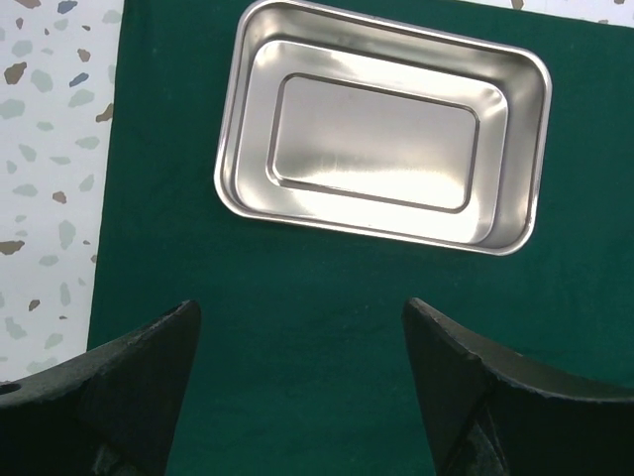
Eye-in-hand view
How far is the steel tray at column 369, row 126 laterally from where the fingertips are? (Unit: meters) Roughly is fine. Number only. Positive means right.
0.05
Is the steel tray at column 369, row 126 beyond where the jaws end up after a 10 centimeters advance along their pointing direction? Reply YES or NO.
YES
